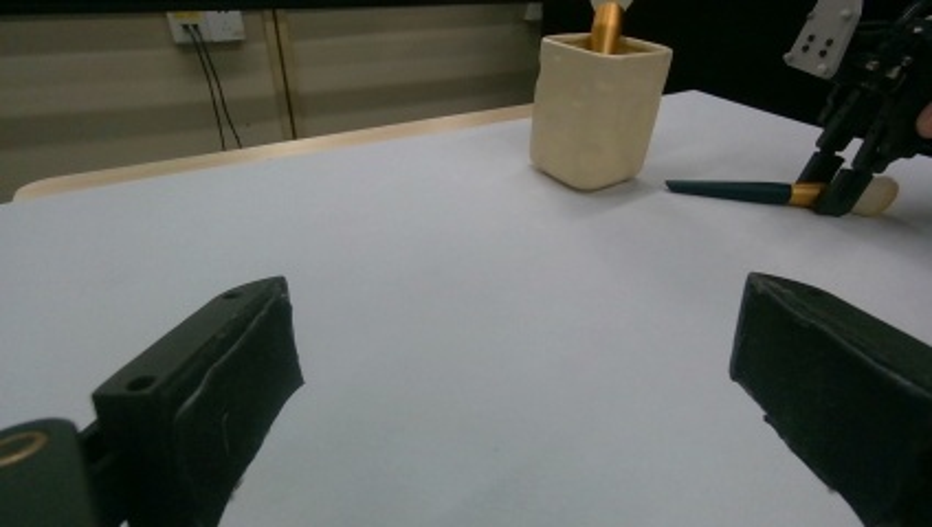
Operator: Relative to the cup at (601, 91), how far left/right, up/down and forward/back is the gold ferrule at (607, 23), using the camera's directions?
A: right: 1.6 centimetres; up: 6.8 centimetres; forward: 3.7 centimetres B: right: 1.6 centimetres; down: 6.8 centimetres; forward: 3.7 centimetres
Robot: A: right: 1.6 centimetres; up: 6.8 centimetres; forward: 3.7 centimetres
Operator: Is the width of the cup at (601, 91) too great for fingers that open to 22 centimetres?
A: No B: Yes
Robot: A: No
Operator: Locate the cup at (601, 91) first; is the makeup brush at (796, 194) on its left or right side in the image?
A: left B: right
Robot: B: right
Operator: I need the image direction: is the gold ferrule at (607, 23) up or down from the makeup brush at (796, 194) in this shot?
A: up B: down
Robot: A: up
